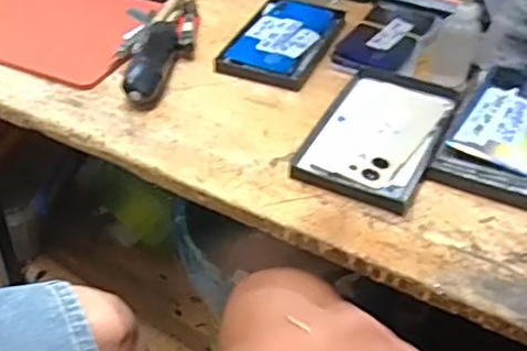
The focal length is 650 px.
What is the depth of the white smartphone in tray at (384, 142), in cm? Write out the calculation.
Endpoints: (401, 76), (345, 196)
Real span ≈ 12.6 cm
Span in pixels = sqrt((401 - 345)^2 + (196 - 76)^2) = 132 px
Depth = focal length * real span / span in pixels = 650 * 12.6 / 132 = 62.0 cm
